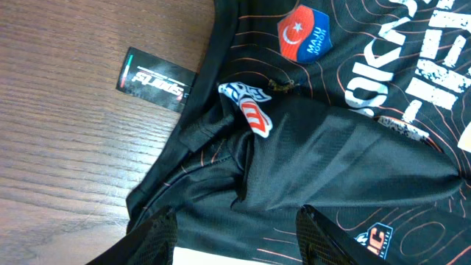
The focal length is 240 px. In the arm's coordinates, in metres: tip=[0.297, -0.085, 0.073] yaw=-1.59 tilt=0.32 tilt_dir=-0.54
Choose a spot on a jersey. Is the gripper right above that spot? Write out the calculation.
Jersey: pixel (322, 124)
Spot straight below the gripper: (219, 164)
Gap right in the picture ~ 0.063 m
Gap up in the picture ~ 0.028 m
Picture right, in the arm's axes = (cos(yaw), sin(yaw)) = (cos(-1.59), sin(-1.59)) = (-0.019, -1.000)
Picture up, in the arm's axes = (-sin(yaw), cos(yaw)) = (1.000, -0.019)
Move = gap right * picture right + gap up * picture up = 0.063 * (-0.019, -1.000) + 0.028 * (1.000, -0.019) = (0.027, -0.064) m
New position = tip + move = (0.297, -0.085) + (0.027, -0.064) = (0.324, -0.149) m
Distance to move = sqrt(0.027**2 + (-0.064)**2) = 0.069 m
Lined up (within 0.02 m)? 0.069 >= 0.02, so no
